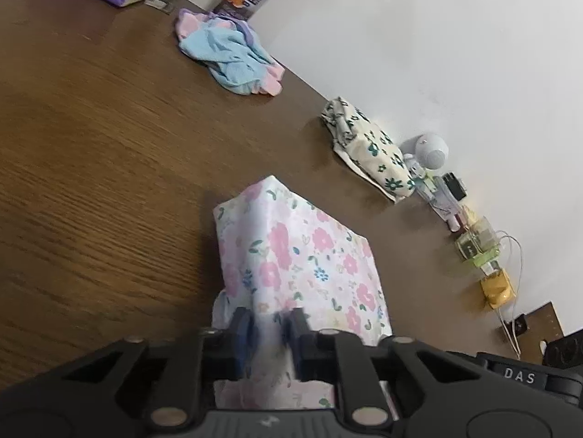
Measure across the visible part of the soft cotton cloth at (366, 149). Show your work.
Actual size ≈ 21.1 cm
Edges: (324, 107), (411, 194)
Size in pixels = √((411 − 324)² + (194 − 107)²) = 123 px
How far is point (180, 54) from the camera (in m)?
0.352
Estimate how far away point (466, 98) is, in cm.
67.4
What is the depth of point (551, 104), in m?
0.647
